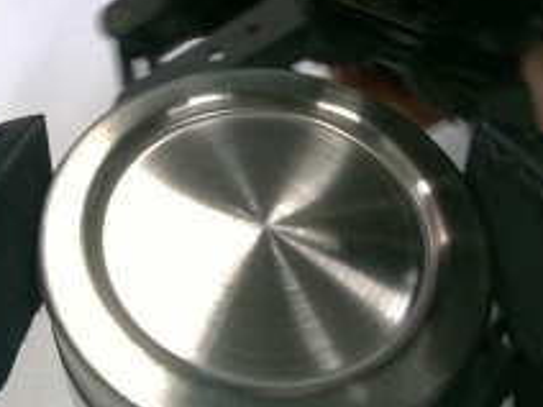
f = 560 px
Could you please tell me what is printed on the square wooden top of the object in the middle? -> It's round, metallic and has no print.
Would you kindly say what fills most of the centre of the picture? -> A round, brushed-metal lid or top.
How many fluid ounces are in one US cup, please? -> 8 US fluid ounces.
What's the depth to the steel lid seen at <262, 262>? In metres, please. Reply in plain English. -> About 0.082 meters.
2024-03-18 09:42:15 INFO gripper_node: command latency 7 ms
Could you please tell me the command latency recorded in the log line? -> The recorded command latency is 7 ms.
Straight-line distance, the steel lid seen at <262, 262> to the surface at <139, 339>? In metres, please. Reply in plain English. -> Somewhere around 0.021 meters.
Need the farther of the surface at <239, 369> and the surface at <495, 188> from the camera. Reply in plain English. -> My answer is the surface at <495, 188>.
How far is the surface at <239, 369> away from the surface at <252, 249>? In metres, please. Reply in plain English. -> Roughly 0.018 meters in a straight line.
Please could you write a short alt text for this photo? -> Close-up of a shiny item near dark gripper parts.
